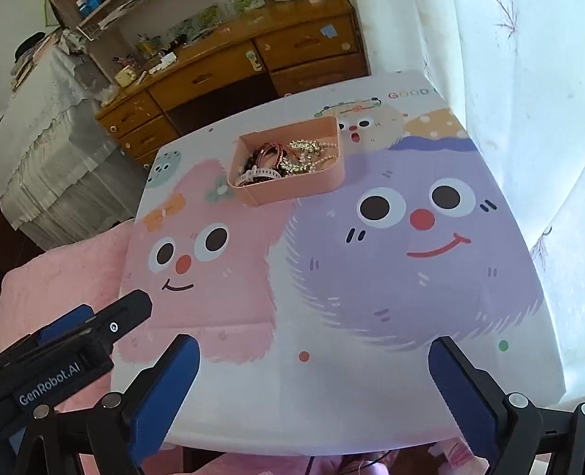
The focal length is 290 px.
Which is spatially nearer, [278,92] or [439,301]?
[439,301]

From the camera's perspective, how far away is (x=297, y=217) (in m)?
0.424

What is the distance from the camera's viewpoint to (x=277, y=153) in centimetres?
50.6

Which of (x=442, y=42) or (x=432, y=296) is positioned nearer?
(x=432, y=296)

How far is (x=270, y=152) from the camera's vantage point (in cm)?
51.2

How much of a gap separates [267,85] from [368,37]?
0.601m

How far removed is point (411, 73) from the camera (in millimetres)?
529

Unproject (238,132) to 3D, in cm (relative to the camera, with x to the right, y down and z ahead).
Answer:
(-11.9, -22.9, 59.7)

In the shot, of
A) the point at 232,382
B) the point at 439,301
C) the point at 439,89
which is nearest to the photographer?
the point at 439,301

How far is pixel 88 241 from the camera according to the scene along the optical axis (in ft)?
2.857

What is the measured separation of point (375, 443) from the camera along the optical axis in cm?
24.3

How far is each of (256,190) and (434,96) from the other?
1.276ft

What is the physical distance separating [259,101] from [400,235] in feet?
3.369

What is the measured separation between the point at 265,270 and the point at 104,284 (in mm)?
632

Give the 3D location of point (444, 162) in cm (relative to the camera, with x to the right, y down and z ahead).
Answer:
(22.7, -11.8, 38.7)

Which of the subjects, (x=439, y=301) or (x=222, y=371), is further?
(x=222, y=371)

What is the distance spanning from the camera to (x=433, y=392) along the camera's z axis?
25.0 cm

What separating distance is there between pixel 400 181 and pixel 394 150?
0.067 metres

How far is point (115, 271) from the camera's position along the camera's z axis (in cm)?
73.9

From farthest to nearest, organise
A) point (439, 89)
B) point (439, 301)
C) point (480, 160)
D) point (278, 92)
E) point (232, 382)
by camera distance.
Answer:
point (278, 92) → point (439, 89) → point (480, 160) → point (232, 382) → point (439, 301)

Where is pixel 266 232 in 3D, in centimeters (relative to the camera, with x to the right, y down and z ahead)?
(-3.8, -0.8, 43.0)

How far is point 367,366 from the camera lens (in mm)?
290

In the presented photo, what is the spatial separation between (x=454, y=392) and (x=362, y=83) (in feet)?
2.045
